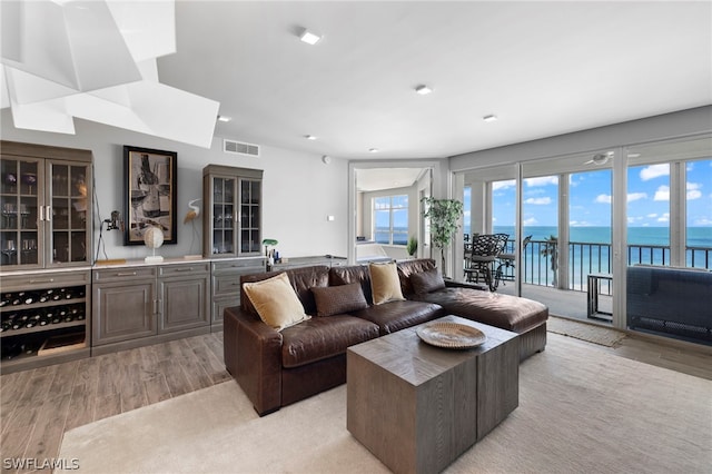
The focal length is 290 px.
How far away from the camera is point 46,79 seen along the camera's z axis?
779 mm

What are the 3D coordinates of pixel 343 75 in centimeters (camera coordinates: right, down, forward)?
(-11, -140, 254)

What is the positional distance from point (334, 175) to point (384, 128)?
195 cm

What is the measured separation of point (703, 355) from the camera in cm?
312

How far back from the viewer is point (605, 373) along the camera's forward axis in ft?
8.77

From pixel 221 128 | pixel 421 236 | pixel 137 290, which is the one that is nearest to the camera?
pixel 137 290

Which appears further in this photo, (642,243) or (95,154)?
(642,243)

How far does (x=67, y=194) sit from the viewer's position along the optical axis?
3.05 meters

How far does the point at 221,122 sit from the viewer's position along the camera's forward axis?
12.3ft

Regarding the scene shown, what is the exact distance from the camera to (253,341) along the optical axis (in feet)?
7.10

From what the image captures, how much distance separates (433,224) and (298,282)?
133 inches

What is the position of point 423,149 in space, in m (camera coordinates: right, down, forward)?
(1.18, -1.53, 5.14)

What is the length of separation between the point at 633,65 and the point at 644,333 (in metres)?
3.19

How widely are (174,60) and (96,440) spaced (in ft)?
8.82

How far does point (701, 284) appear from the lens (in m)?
3.35

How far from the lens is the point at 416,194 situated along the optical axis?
9070 millimetres

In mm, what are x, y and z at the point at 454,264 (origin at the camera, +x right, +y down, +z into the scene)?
(1958, 542, 5836)

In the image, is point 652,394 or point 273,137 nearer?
point 652,394

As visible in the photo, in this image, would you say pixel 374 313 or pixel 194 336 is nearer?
pixel 374 313

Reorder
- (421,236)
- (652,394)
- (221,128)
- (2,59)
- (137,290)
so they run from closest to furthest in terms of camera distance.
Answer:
(2,59)
(652,394)
(137,290)
(221,128)
(421,236)

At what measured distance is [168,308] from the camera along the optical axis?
11.3ft

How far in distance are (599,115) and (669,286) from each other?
2249 millimetres

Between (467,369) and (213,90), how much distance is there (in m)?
3.19
